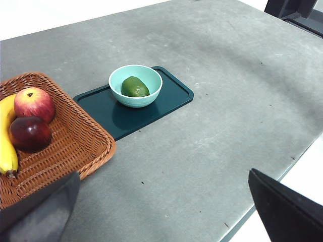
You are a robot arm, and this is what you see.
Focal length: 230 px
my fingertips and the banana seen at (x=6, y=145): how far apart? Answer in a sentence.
The banana seen at (x=6, y=145) is 0.383 meters away.
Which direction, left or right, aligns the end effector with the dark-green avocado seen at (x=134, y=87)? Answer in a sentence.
It's left for the dark-green avocado seen at (x=134, y=87).
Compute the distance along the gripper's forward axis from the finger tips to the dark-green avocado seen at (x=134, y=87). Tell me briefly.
Around 0.418 meters to go.
